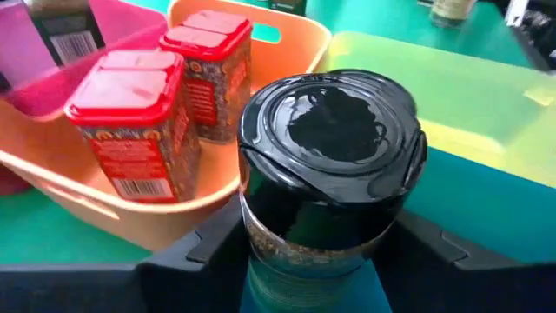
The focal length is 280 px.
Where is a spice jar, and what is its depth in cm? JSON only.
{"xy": [128, 109], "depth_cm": 13.1}
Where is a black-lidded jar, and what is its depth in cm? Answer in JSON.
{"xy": [333, 140], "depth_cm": 6.6}
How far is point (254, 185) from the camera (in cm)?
6.5
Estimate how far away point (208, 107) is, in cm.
21.1
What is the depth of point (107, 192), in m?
0.197
